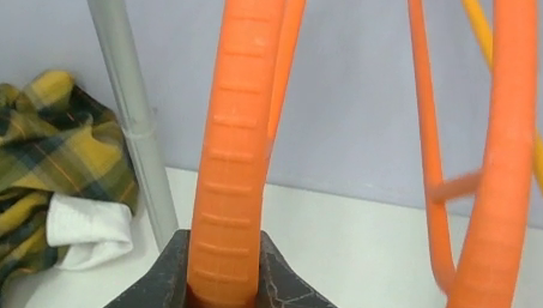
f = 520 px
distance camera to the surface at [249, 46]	9cm.
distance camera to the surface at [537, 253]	60cm.
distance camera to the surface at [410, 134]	58cm.
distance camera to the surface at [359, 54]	53cm.
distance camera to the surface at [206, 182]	10cm.
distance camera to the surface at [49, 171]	56cm.
